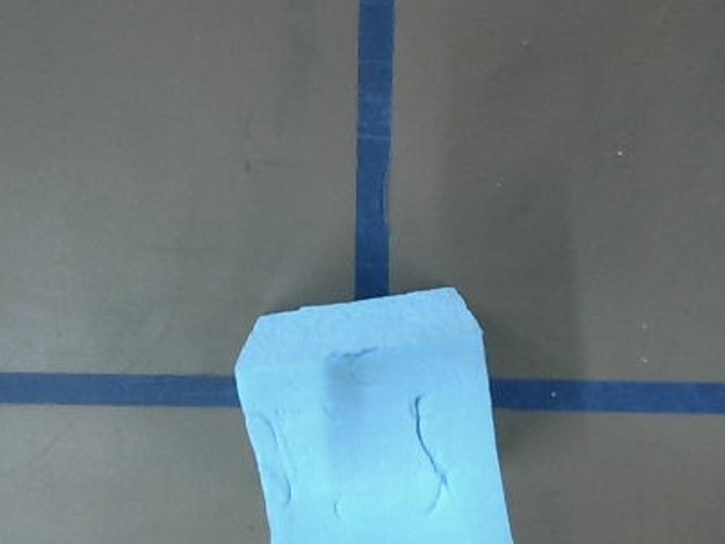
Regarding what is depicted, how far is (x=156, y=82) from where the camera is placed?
0.238 metres

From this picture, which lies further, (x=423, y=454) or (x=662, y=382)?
(x=662, y=382)

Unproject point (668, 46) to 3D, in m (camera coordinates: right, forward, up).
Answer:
(0.086, 0.239, 0.064)

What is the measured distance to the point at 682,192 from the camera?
0.808ft

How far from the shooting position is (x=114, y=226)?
245mm

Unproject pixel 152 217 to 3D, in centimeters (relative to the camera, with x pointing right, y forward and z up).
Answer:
(-6.1, 24.5, 1.6)

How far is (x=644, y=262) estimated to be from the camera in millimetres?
250

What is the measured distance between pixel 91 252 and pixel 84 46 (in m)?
0.059

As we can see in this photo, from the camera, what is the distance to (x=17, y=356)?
251mm

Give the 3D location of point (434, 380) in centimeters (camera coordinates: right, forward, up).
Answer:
(1.7, 19.4, -2.5)

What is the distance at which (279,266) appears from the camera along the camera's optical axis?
0.248 m

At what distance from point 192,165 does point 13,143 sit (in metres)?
0.052

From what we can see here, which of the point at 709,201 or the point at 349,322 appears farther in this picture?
the point at 709,201

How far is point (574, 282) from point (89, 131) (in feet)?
0.485

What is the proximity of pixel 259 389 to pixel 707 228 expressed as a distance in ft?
0.466

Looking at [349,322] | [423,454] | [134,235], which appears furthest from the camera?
[134,235]

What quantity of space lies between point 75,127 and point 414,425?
0.426 ft

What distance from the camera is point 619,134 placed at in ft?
0.798

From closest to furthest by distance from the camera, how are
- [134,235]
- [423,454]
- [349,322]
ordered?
[423,454], [349,322], [134,235]

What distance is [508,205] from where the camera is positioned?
0.807ft

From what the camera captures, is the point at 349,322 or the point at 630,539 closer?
the point at 349,322

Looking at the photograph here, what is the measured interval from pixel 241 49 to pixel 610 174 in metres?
0.111

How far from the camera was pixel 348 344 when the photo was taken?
200 millimetres
